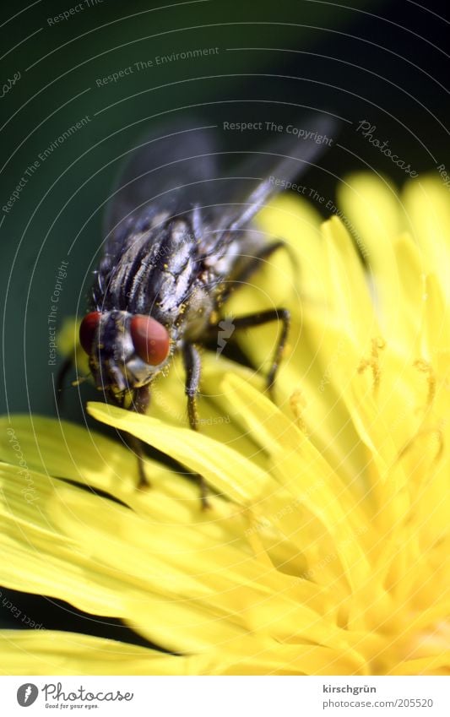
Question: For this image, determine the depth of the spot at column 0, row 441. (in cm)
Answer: 3.2

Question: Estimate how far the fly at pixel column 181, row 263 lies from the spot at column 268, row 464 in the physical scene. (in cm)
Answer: 0.6

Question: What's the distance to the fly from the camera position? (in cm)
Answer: 3.0

